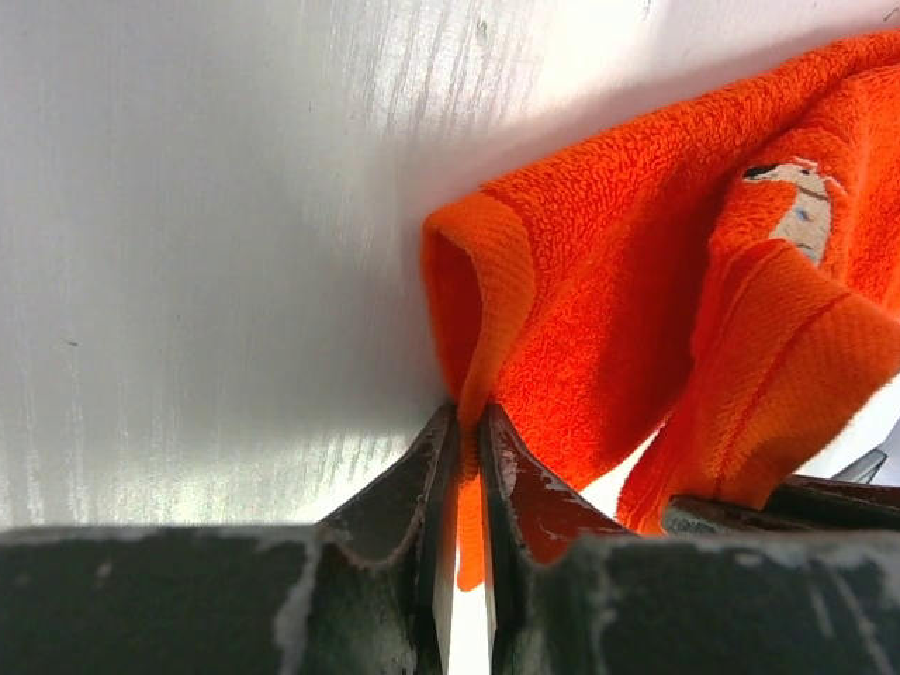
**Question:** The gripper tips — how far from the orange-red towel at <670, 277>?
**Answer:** ~6.4 cm

